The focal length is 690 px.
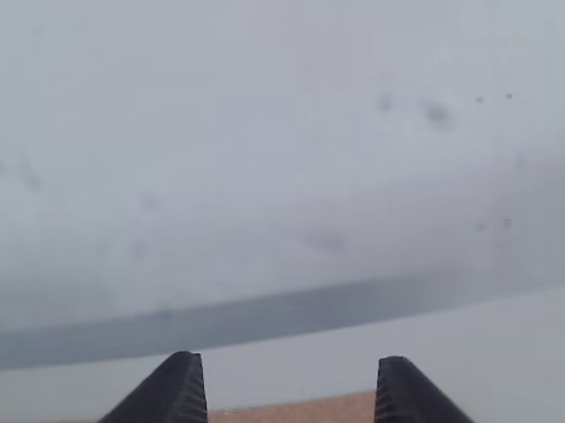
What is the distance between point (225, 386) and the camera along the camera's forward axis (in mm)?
422

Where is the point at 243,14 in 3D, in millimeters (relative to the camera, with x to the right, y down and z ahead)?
(-37, -184, 617)

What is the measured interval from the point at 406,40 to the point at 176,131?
24.7 centimetres

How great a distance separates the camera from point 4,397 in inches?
17.78

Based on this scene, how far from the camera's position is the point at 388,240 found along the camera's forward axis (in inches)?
30.37

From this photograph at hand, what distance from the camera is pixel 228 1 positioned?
1.998ft

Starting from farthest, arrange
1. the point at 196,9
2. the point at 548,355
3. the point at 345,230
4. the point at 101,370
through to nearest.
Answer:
the point at 345,230 > the point at 196,9 > the point at 101,370 > the point at 548,355

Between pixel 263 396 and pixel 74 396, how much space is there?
137 millimetres

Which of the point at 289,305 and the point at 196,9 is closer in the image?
the point at 196,9

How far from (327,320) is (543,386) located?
481mm

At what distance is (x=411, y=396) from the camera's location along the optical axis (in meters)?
0.076

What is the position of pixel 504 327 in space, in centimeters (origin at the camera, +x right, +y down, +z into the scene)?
(14.3, 7.5, 41.9)

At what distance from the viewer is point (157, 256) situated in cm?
78.1

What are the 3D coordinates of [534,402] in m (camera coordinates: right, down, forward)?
(0.146, 0.112, 0.363)

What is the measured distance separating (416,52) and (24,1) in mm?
388

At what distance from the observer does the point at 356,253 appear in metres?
0.781

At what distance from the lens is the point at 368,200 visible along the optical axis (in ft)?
2.426

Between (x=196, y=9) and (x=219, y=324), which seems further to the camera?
(x=219, y=324)

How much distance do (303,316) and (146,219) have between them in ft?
0.754

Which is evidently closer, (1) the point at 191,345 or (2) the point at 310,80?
(2) the point at 310,80

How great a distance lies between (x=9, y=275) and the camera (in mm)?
798

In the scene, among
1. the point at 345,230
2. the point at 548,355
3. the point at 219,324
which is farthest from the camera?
the point at 219,324

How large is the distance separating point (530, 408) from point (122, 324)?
0.597 meters
